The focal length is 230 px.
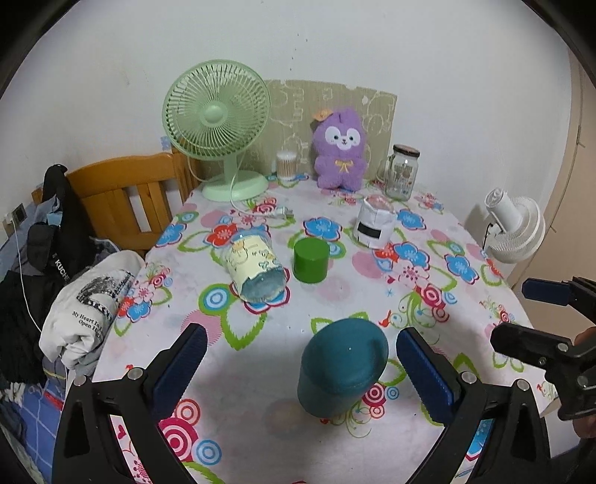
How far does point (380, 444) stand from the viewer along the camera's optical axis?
6.36 inches

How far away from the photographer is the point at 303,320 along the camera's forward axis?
280mm

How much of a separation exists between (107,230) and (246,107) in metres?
0.755

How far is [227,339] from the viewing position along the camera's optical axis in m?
0.253

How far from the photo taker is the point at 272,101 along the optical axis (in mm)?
504

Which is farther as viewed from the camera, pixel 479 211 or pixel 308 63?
pixel 479 211

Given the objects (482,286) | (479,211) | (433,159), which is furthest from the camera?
(479,211)

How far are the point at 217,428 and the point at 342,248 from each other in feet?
1.072

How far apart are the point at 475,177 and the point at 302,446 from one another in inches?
37.75

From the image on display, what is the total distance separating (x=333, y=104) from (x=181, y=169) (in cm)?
46.6

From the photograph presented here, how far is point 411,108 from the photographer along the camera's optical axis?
51.2 cm

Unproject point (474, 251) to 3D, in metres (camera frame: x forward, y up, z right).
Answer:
(0.409, 0.018, 0.394)

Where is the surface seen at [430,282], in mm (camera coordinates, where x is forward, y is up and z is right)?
(335, -37, 215)

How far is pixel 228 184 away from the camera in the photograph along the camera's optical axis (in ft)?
1.740

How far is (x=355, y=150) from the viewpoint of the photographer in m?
0.521

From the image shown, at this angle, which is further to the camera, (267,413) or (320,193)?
(320,193)

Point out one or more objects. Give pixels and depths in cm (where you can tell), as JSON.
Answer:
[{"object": "flowered tablecloth", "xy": [261, 372], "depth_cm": 22.4}, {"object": "green cylinder", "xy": [311, 261], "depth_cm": 30.0}, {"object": "yellow label", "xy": [253, 268], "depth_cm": 26.1}, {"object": "teal cup", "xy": [341, 367], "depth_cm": 12.9}, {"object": "white wrapped cup", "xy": [374, 222], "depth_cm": 36.1}, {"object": "glass jar", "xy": [402, 173]}]

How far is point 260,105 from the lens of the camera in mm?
365
